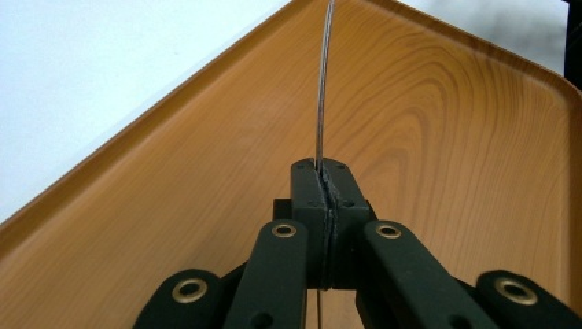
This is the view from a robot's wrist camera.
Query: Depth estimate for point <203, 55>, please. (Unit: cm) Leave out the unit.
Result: 23.0
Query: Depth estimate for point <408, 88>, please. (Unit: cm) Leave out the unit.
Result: 24.0
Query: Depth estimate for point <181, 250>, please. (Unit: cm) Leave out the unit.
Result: 14.6
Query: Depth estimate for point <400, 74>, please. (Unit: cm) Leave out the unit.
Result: 24.8
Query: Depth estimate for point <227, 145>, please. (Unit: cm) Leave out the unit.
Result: 18.3
